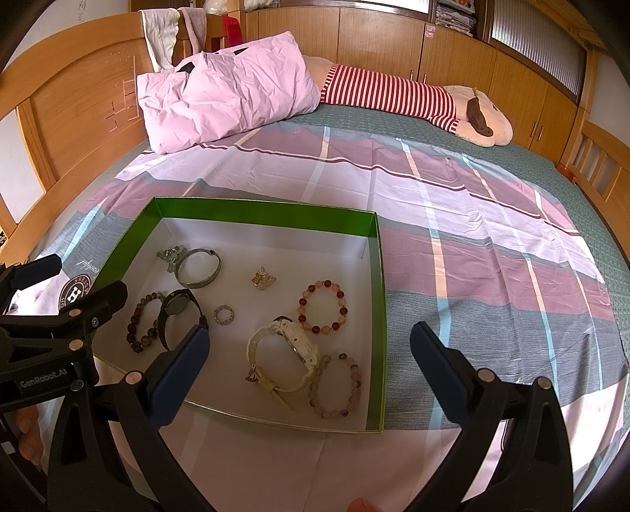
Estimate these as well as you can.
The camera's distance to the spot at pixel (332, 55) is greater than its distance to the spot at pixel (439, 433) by sixty-six centimetres.
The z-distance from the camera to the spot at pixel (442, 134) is sixty-seven centimetres.
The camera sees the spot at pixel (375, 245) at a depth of twenty-two centimetres.
